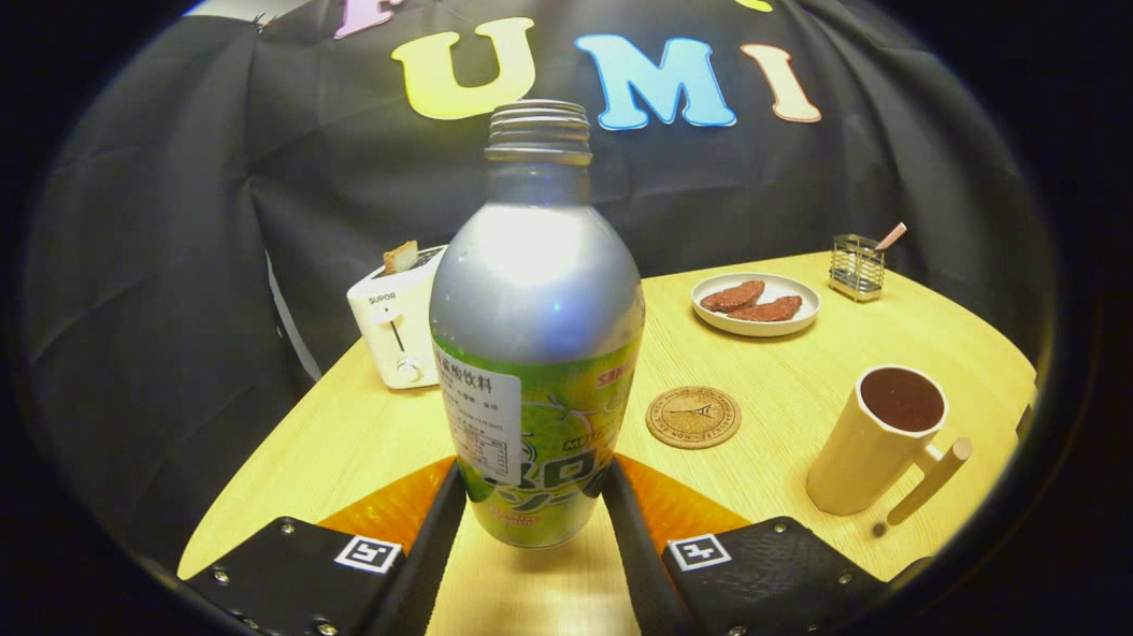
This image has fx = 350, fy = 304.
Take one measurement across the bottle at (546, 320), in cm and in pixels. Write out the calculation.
True span ~ 5.7 cm
Opposite edges: (433, 343), (643, 302)
Apparent span = sqrt((643 - 433)**2 + (343 - 302)**2) = 214 px
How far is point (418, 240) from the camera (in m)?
0.691
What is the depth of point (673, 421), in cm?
29.1
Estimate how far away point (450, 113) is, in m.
0.581
